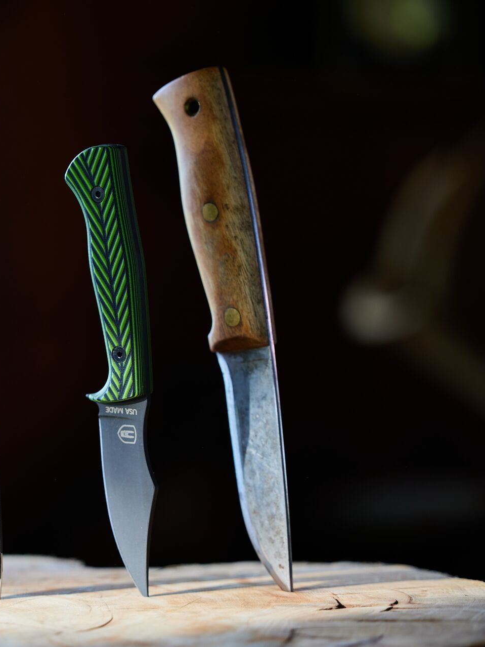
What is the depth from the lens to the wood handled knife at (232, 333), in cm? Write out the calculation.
Edge pixels: (183, 76), (291, 590)
Physical size across the view ≈ 22.3 cm
Size in pixels = √((291 − 183)² + (590 − 76)²) = 525 px
Focal length ≈ 1820 px
Depth = focal length × physical size ÷ size in pixels = 1820 × 22.3 ÷ 525 = 77.3 cm
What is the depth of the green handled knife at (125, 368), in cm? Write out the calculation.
Edge pixels: (97, 146), (145, 595)
Physical size across the view ≈ 18.9 cm
Size in pixels = √((145 − 97)² + (595 − 146)²) = 452 px
Depth = focal length × physical size ÷ size in pixels = 1820 × 18.9 ÷ 452 = 76.1 cm
